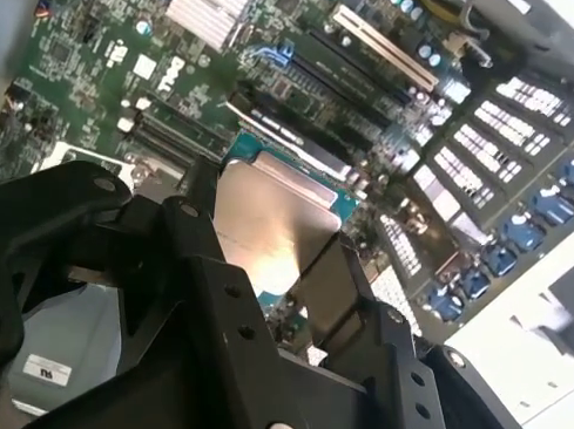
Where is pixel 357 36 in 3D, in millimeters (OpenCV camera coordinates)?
(47, -119, 320)

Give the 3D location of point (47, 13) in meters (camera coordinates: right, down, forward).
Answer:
(-0.156, -0.131, 0.296)

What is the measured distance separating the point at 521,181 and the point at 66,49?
0.305 m

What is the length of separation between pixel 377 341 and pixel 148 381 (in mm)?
55

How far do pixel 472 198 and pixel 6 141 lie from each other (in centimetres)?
33.7

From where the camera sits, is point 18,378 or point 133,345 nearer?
point 133,345

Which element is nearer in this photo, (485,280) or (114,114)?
(485,280)

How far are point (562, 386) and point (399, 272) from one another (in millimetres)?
347

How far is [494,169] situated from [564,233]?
67mm

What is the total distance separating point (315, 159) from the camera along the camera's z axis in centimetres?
29.1

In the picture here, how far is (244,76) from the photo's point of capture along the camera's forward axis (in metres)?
0.333

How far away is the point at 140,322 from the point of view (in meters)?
0.096

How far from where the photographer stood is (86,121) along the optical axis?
0.340 meters

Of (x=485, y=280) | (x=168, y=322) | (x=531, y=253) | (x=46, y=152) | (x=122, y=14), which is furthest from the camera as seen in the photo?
(x=46, y=152)

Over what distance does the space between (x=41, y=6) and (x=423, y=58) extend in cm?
25.3

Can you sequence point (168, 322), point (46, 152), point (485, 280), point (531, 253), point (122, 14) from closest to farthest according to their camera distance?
point (168, 322) < point (531, 253) < point (485, 280) < point (122, 14) < point (46, 152)

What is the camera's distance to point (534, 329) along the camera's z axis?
0.493 metres

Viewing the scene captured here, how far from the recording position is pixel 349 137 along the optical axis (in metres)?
0.359

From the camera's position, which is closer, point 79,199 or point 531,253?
point 79,199

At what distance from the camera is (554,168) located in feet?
0.854

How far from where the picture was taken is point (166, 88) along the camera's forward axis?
13.11 inches

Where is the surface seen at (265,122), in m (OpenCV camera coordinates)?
(-0.013, -0.054, 0.277)

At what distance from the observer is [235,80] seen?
334 millimetres
